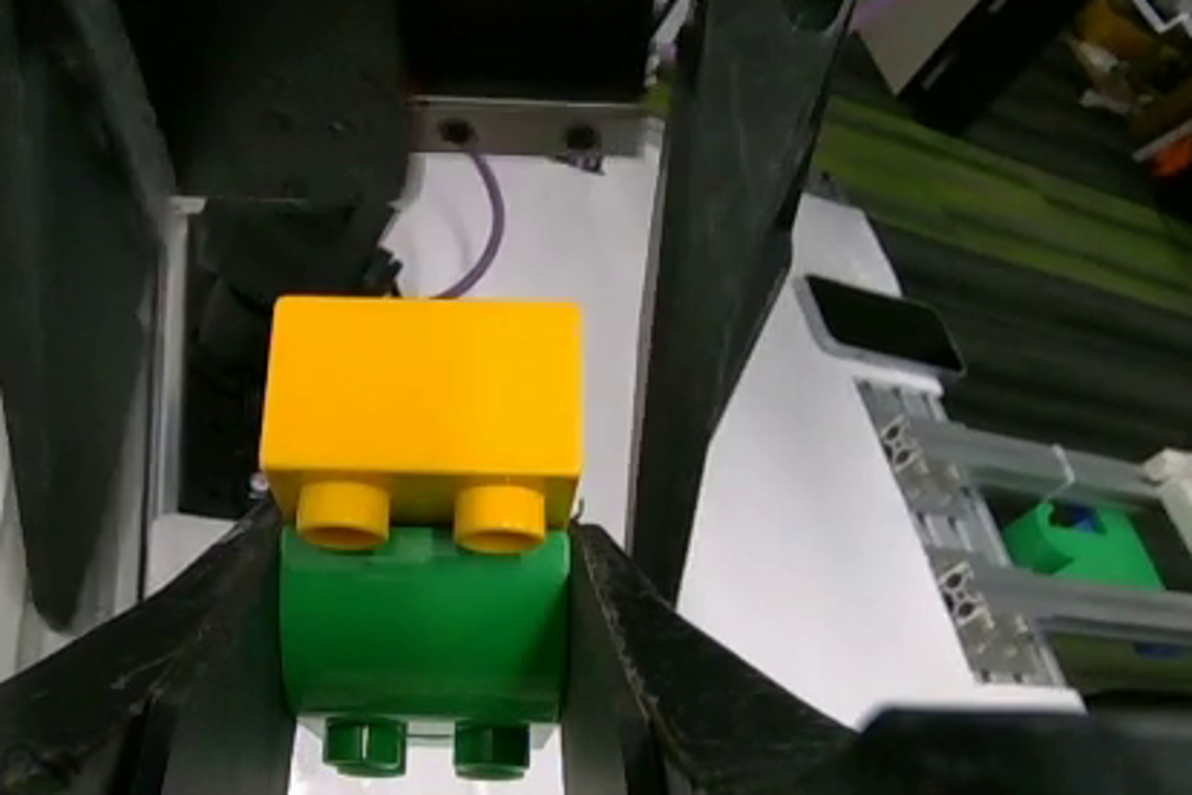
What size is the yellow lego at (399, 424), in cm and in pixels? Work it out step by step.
Physical size ≈ 3.1 cm
Edges: (264, 422), (580, 428)
Apparent size = √((580 − 264)² + (428 − 422)²) = 316 px
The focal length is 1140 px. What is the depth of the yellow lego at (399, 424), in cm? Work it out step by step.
Distance = focal length × physical size ÷ apparent size = 1140 × 3.1 ÷ 316 = 11.2 cm
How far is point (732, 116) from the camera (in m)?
0.123
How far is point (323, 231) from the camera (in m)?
0.484
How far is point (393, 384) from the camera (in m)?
0.113
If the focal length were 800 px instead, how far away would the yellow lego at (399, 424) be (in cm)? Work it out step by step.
Distance = focal length × physical size ÷ apparent size = 800 × 3.1 ÷ 316 = 7.8 cm
